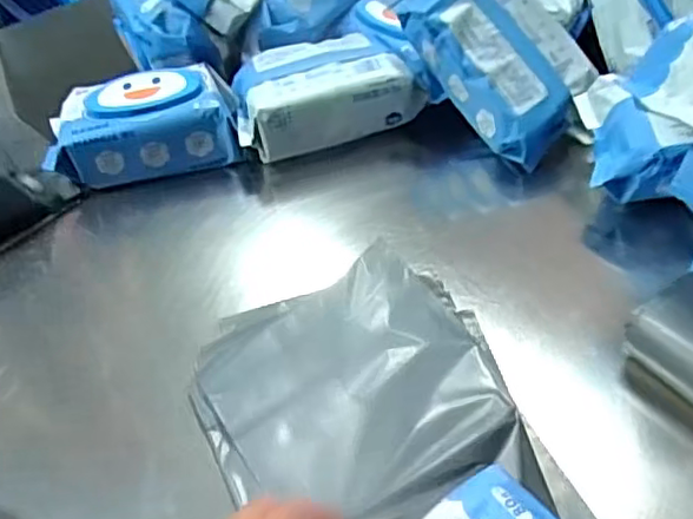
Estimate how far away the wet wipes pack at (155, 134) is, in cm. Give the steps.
Edges: (46, 151), (236, 115)
Physical size ≈ 19.4 cm
Apparent size = √((236 − 46)² + (151 − 115)²) = 193 px
Focal length ≈ 720 px
Depth = focal length × physical size ÷ apparent size = 720 × 19.4 ÷ 193 = 72.4 cm
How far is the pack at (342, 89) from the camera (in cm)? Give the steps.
Edges: (238, 136), (424, 91)
Physical size ≈ 19.4 cm
Apparent size = √((424 − 238)² + (136 − 91)²) = 191 px
Depth = focal length × physical size ÷ apparent size = 720 × 19.4 ÷ 191 = 73.1 cm
